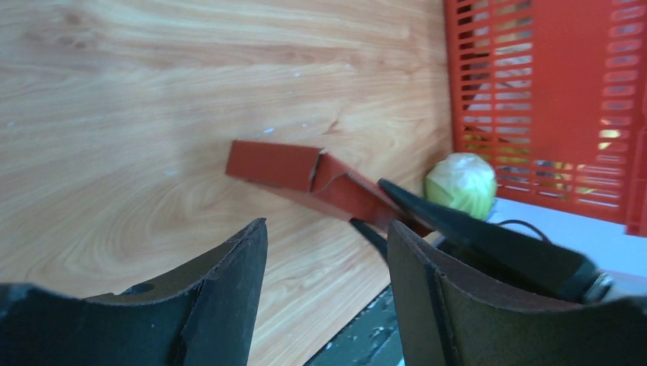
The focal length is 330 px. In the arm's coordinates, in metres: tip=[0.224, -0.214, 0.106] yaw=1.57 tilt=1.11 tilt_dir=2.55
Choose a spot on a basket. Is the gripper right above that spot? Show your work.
Basket: pixel (548, 65)
Where the gripper would land: (211, 205)
Gap right in the picture ≈ 0.367 m
Gap up in the picture ≈ 0.155 m
Picture right, in the arm's axes = (cos(yaw), sin(yaw)) = (cos(1.57), sin(1.57)) = (0.001, 1.000)
Picture up, in the arm's axes = (-sin(yaw), cos(yaw)) = (-1.000, 0.001)
Move = gap right × picture right + gap up × picture up = 0.367 × (0.001, 1.000) + 0.155 × (-1.000, 0.001) = (-0.155, 0.367) m
Goal = tip + move = (0.224, -0.214) + (-0.155, 0.367) = (0.069, 0.153) m
Distance to move = √((-0.155)² + 0.367²) = 0.398 m
Lined up (within 0.02 m)? 0.398 ≥ 0.02, so no
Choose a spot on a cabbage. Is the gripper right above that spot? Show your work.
Cabbage: pixel (461, 181)
Where the gripper would land: (211, 205)
Gap right in the picture ≈ 0.307 m
Gap up in the picture ≈ 0.012 m
Picture right, in the arm's axes = (cos(yaw), sin(yaw)) = (cos(1.57), sin(1.57)) = (0.001, 1.000)
Picture up, in the arm's axes = (-sin(yaw), cos(yaw)) = (-1.000, 0.001)
Move = gap right × picture right + gap up × picture up = 0.307 × (0.001, 1.000) + 0.012 × (-1.000, 0.001) = (-0.012, 0.307) m
Goal = tip + move = (0.224, -0.214) + (-0.012, 0.307) = (0.212, 0.093) m
Distance to move = √((-0.012)² + 0.307²) = 0.307 m
Lined up (within 0.02 m)? 0.307 ≥ 0.02, so no
